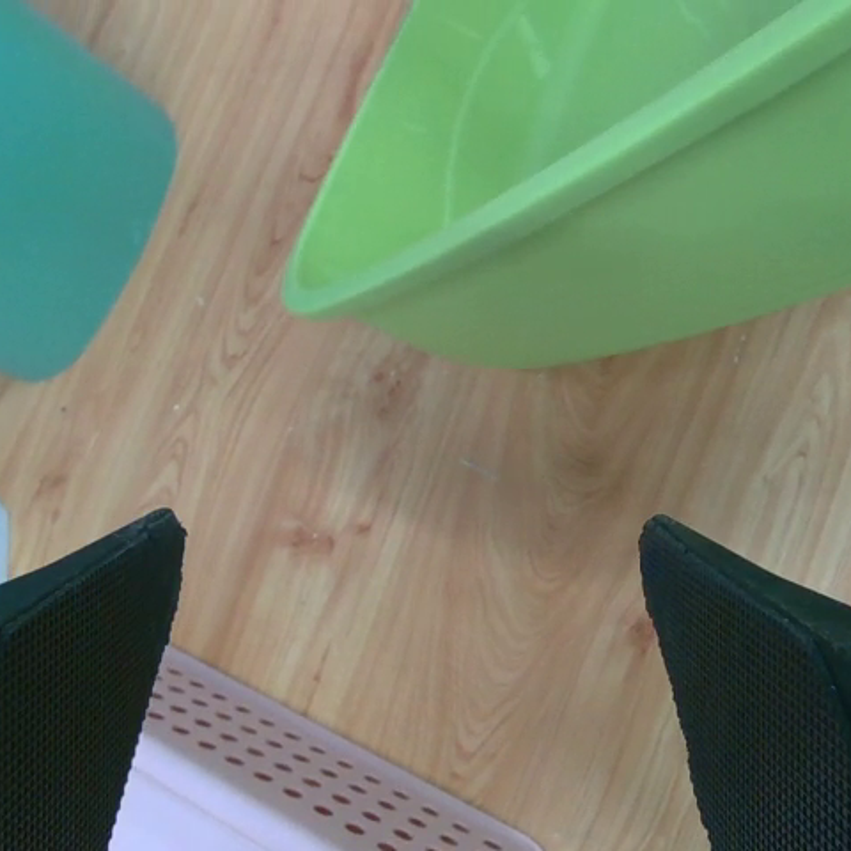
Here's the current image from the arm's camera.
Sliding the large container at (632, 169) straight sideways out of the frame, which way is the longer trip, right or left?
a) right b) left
b
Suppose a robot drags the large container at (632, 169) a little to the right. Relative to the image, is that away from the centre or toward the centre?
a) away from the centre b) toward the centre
a
